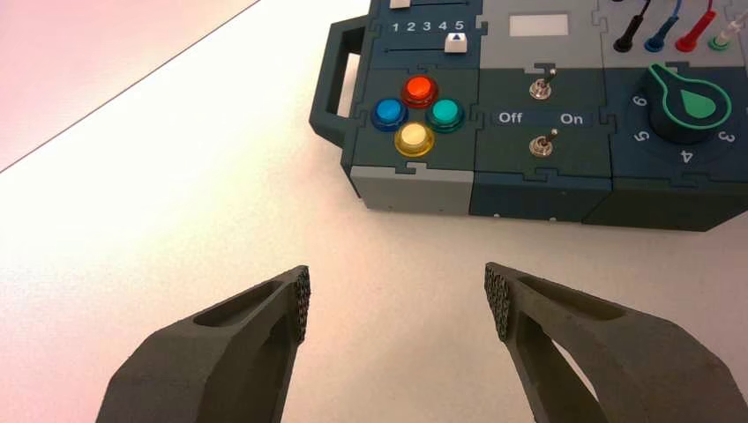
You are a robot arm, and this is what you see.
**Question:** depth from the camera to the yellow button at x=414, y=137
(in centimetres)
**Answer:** About 31.1 cm

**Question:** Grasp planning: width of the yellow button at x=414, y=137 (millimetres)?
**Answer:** About 32 mm

